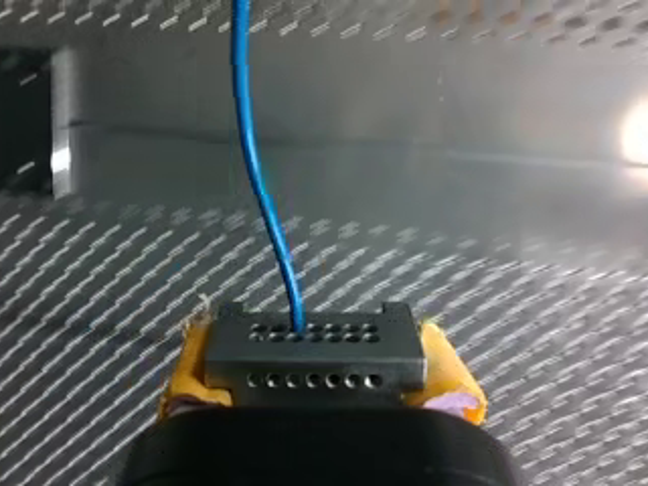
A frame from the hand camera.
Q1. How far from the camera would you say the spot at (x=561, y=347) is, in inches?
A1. Somewhere near 16.5 in.

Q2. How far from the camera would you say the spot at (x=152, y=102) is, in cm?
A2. 41.5 cm, roughly.

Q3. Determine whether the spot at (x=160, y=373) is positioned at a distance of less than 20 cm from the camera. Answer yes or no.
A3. no

